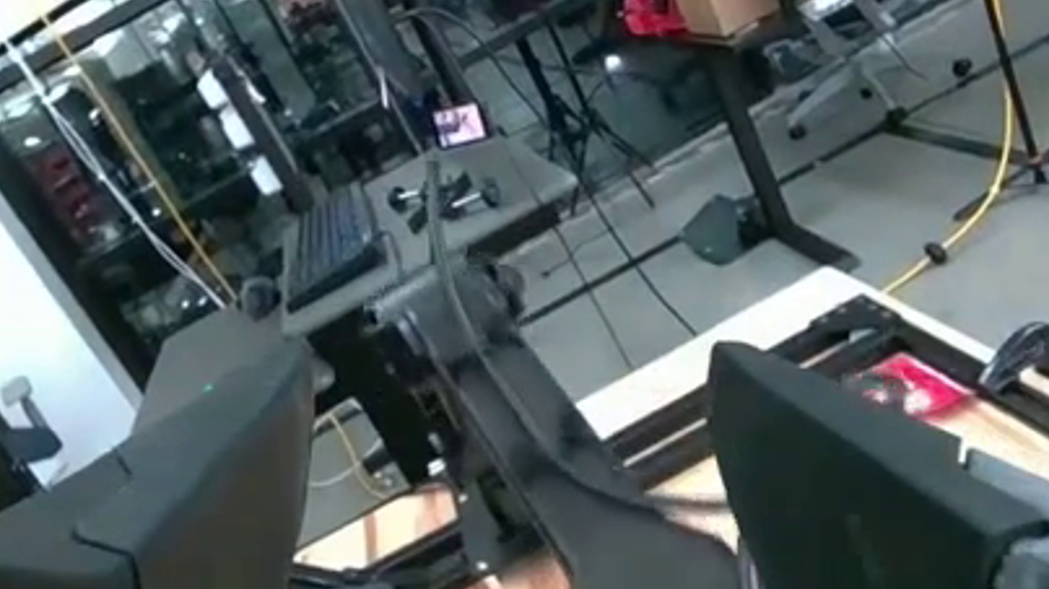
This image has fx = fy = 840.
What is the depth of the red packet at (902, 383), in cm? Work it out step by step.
Physical size ≈ 7.6 cm
Edge pixels: (872, 368), (954, 409)
Size in the image = √((954 - 872)² + (409 - 368)²) = 92 px
Distance = focal length × physical size / size in the image = 840 × 7.6 / 92 = 69.4 cm
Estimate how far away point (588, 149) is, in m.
3.905
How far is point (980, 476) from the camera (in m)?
0.069
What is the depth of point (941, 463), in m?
0.071
